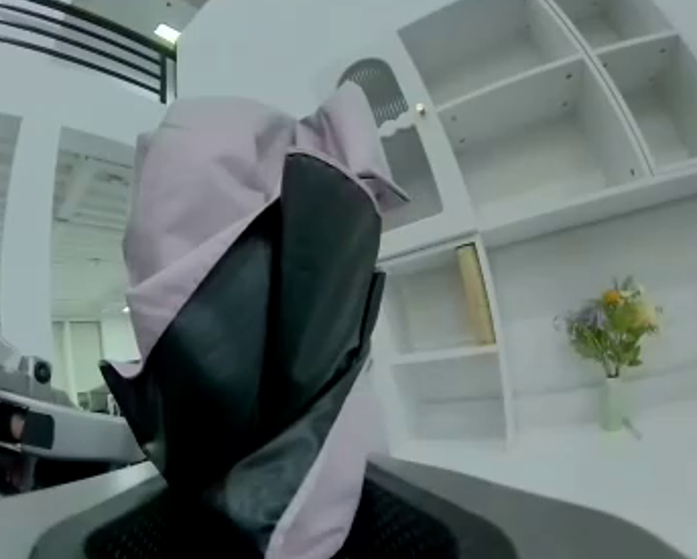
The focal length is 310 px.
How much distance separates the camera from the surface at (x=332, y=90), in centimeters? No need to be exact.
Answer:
It's 93cm away.
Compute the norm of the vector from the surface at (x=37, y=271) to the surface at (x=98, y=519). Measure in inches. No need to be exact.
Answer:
Close to 61in.
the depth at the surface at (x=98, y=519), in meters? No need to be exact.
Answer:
Somewhere near 0.04m.
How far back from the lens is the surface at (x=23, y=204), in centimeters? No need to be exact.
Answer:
Its depth is about 89cm.
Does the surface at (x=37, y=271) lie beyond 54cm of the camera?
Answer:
Yes.
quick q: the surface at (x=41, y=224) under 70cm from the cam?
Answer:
No.
